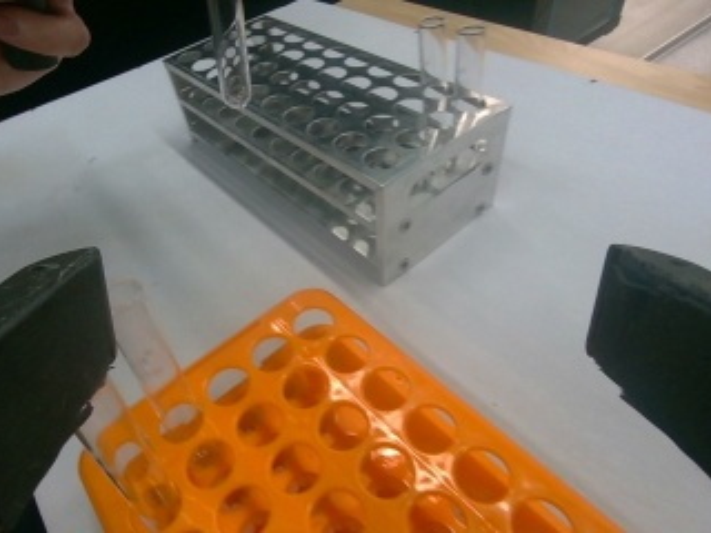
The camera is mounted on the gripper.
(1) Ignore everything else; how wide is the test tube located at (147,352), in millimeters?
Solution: Around 13 mm, I'd say.
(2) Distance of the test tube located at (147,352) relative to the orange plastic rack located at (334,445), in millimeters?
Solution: Roughly 75 mm in a straight line.
